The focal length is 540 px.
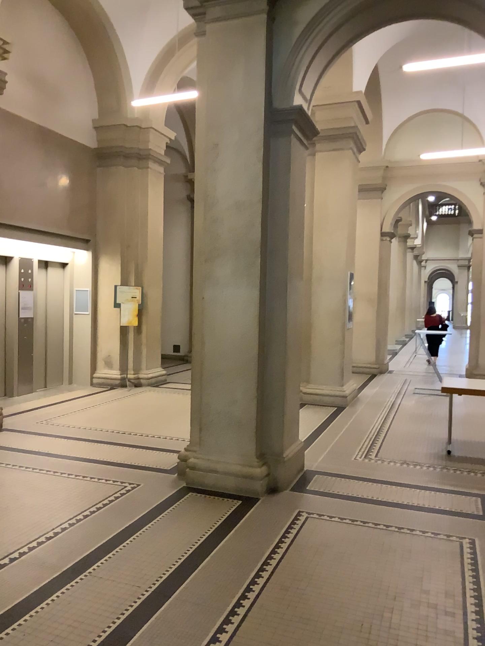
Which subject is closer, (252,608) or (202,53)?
(252,608)

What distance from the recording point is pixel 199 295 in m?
4.70

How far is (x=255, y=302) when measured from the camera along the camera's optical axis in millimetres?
4457

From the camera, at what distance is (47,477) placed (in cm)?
460

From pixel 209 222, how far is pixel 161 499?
2.30 metres

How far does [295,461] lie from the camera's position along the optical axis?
477cm

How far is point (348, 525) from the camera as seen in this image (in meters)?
3.82

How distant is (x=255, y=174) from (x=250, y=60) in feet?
3.07

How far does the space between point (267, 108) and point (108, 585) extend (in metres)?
3.67

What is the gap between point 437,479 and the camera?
4.73 metres

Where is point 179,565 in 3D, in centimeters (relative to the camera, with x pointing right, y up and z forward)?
(-37, -148, 320)

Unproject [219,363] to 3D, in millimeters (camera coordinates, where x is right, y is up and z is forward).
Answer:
(-186, -407, 4609)

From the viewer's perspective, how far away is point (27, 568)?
3.12m

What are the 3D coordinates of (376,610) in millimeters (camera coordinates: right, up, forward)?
(700, -1530, 2787)

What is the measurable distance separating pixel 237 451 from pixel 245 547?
1157 millimetres

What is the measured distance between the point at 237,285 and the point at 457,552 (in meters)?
2.51

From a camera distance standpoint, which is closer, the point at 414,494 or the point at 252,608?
the point at 252,608

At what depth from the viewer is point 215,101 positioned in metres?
4.57

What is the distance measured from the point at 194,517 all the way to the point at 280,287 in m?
1.94

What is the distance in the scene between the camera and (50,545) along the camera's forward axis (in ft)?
11.2
